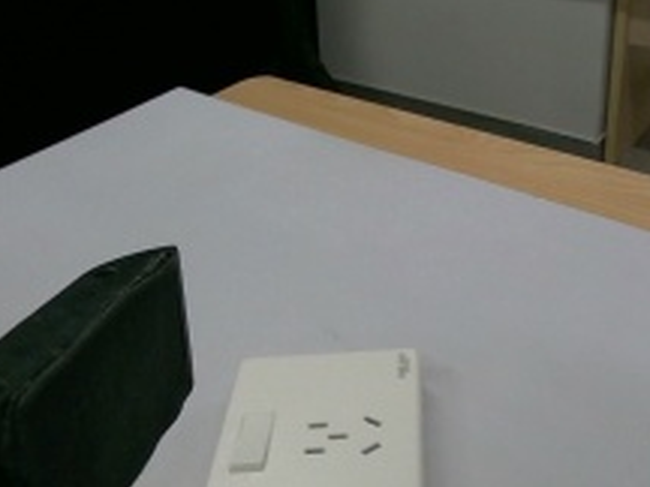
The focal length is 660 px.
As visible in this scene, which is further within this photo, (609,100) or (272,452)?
(609,100)

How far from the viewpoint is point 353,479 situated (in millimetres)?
255

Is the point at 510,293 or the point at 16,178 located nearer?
the point at 510,293

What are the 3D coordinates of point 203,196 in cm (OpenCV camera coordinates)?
(-8.8, -3.5, 50.1)

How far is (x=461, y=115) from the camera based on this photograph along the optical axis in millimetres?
1775

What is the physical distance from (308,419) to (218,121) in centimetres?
38.4

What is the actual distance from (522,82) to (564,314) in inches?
54.59

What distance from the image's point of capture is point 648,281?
346mm

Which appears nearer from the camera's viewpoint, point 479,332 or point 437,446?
point 437,446

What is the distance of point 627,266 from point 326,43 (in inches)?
68.01

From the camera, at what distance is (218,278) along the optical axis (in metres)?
0.415

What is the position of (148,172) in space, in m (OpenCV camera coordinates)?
(-0.138, -0.057, 0.547)

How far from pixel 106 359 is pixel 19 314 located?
0.378 meters

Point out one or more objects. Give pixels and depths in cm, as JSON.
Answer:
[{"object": "strip", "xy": [314, 485], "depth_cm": 25.7}]

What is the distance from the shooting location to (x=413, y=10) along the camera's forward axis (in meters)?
1.701

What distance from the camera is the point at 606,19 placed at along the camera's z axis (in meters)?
1.374

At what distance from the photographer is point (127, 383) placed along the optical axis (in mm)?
81

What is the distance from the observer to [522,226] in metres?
0.406
